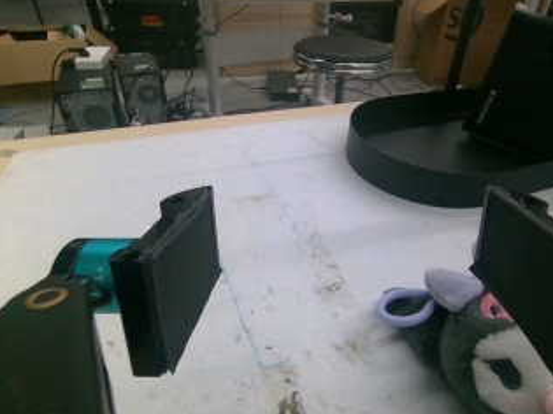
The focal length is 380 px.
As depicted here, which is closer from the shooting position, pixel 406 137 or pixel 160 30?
pixel 406 137

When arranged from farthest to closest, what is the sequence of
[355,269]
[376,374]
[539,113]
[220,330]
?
1. [539,113]
2. [355,269]
3. [220,330]
4. [376,374]

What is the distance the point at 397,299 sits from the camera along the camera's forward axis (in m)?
0.19

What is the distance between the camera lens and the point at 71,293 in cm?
6.6

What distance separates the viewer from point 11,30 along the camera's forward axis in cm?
218.1

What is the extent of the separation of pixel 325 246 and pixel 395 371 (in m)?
0.09

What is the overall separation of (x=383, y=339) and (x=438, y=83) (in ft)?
9.17

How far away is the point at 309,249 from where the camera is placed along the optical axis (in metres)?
0.24

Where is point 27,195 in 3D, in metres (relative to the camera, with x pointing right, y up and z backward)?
(-0.177, 0.008, -0.287)

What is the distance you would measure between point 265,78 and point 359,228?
2319 mm

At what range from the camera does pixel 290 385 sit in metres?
0.17

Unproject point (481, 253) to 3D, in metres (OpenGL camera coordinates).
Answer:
(0.058, -0.013, -0.103)

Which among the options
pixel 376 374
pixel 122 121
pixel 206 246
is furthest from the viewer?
pixel 122 121

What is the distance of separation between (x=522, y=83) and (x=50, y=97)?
234.0 centimetres

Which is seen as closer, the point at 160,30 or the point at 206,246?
the point at 206,246

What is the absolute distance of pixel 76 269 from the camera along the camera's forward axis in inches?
3.18

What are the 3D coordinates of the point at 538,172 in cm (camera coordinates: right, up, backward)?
(20.6, 2.7, -28.0)

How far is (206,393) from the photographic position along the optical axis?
166mm

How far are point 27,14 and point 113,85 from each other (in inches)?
70.34

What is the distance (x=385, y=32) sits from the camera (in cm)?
274.4

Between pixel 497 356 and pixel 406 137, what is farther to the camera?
pixel 406 137

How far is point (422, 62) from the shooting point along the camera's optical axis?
8.762 ft

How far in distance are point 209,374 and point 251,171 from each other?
0.18 metres
